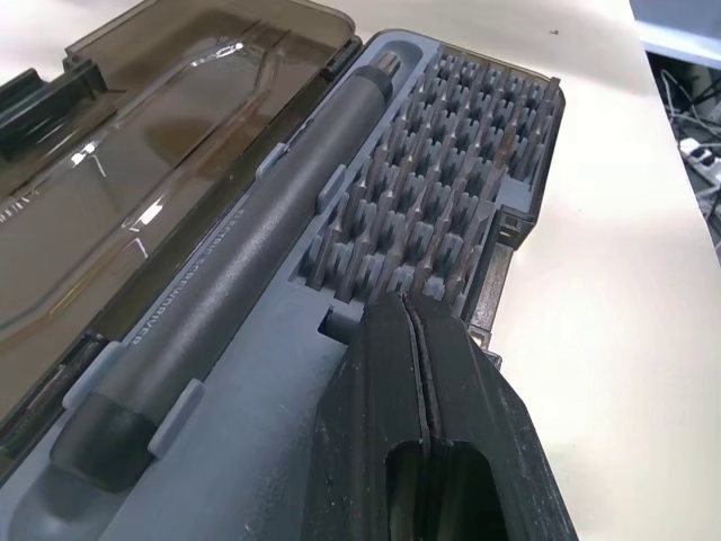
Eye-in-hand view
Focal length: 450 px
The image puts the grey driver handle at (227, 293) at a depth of 0.101 meters.
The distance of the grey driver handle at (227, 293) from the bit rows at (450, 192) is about 0.070 meters.
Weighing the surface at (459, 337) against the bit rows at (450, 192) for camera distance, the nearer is the surface at (459, 337).
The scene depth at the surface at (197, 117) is 0.158 meters.
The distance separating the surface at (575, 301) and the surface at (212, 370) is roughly 0.118 meters.
